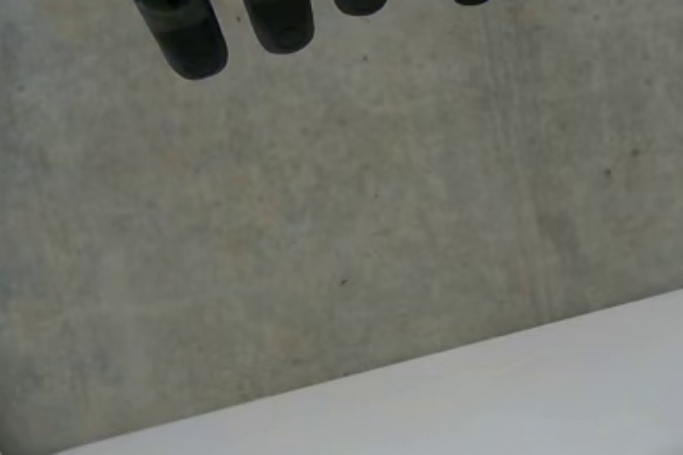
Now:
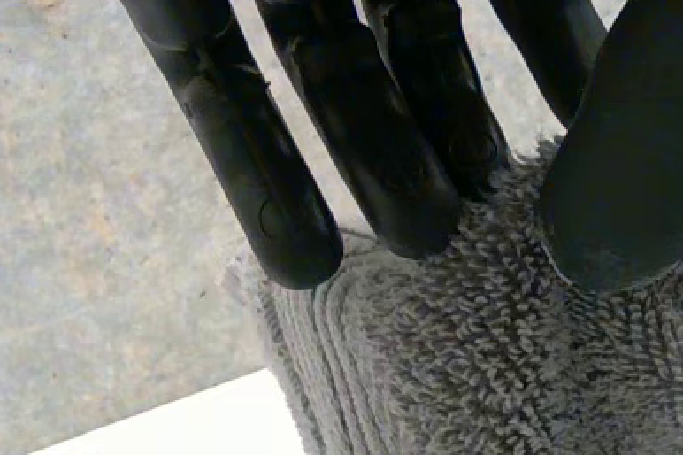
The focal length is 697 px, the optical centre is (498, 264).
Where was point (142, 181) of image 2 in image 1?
[297, 166]
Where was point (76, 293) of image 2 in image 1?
[227, 270]
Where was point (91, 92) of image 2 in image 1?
[257, 75]
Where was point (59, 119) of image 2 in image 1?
[226, 100]
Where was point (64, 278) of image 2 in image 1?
[217, 256]
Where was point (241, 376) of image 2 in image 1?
[372, 368]
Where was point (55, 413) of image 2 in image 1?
[197, 385]
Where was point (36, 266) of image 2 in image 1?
[193, 241]
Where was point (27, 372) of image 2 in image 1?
[176, 343]
